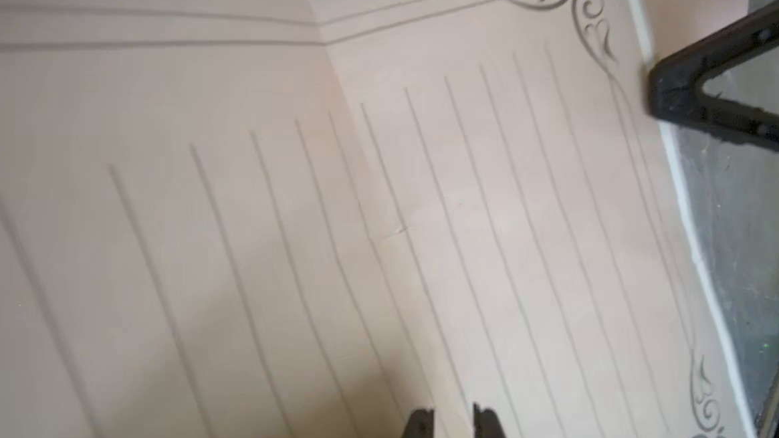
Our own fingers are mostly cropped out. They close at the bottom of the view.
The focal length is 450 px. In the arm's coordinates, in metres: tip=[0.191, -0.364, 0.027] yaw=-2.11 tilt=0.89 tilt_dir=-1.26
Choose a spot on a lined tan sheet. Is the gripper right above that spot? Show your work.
Lined tan sheet: at (196, 220)
Where the gripper would land: (420, 421)
Error right in the picture ≈ -0.047 m
Error up in the picture ≈ 0.042 m
Picture right, in the arm's axes = (cos(yaw), sin(yaw)) = (cos(-2.11), sin(-2.11)) = (-0.513, -0.858)
Picture up, in the arm's axes = (-sin(yaw), cos(yaw)) = (0.858, -0.513)
Move = error right × picture right + error up × picture up = -0.047 × (-0.513, -0.858) + 0.042 × (0.858, -0.513) = (0.060, 0.019) m
New position = tip + move = (0.191, -0.364) + (0.060, 0.019) = (0.251, -0.345) m
Distance to move = √(0.060² + 0.019²) = 0.063 m
Lined up (within 0.02 m)? 0.063 ≥ 0.02, so no
